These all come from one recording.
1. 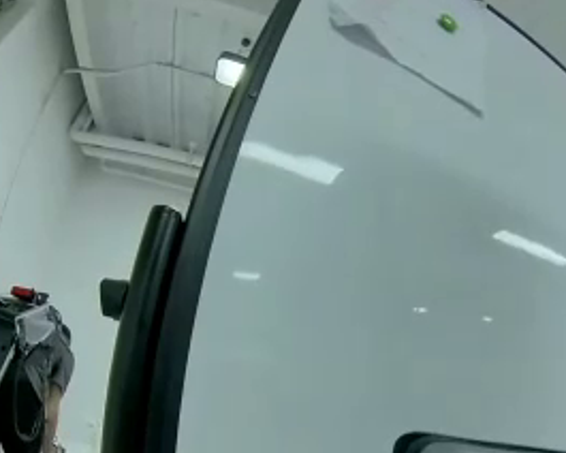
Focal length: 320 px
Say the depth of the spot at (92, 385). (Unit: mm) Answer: From the lens, the spot at (92, 385) is about 1999 mm away.
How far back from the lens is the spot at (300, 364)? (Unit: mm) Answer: The photo places the spot at (300, 364) at a depth of 186 mm.
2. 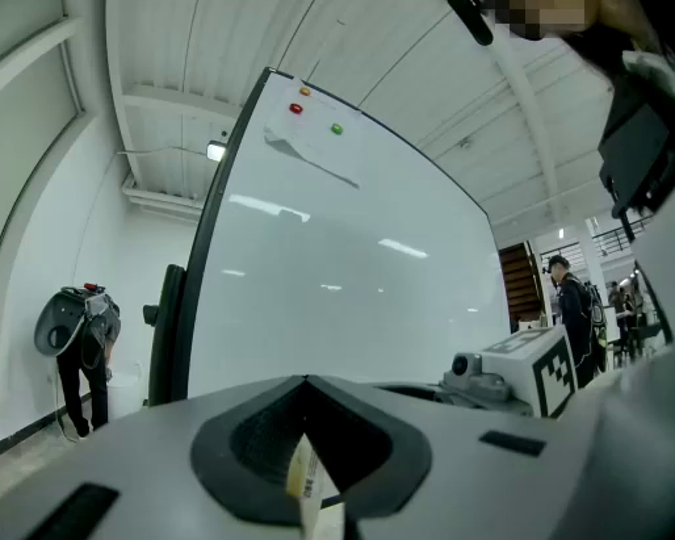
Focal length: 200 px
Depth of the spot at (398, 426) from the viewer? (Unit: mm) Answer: The range from the camera to the spot at (398, 426) is 58 mm.
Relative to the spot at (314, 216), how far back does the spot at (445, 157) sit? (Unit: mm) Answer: The range offset of the spot at (445, 157) beyond the spot at (314, 216) is 1673 mm.
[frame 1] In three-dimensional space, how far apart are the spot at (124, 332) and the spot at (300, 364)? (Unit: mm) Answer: Going straight from the spot at (124, 332) to the spot at (300, 364) covers 101 mm.
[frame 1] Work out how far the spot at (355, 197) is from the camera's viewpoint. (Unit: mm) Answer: The spot at (355, 197) has a depth from the camera of 243 mm.
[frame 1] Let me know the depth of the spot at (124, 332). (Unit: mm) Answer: The photo places the spot at (124, 332) at a depth of 164 mm.
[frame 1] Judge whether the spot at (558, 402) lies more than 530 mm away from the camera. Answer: nope
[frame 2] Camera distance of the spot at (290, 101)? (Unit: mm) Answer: The spot at (290, 101) has a depth from the camera of 348 mm.
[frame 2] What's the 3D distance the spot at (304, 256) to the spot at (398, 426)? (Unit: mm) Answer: The distance of the spot at (304, 256) from the spot at (398, 426) is about 229 mm.
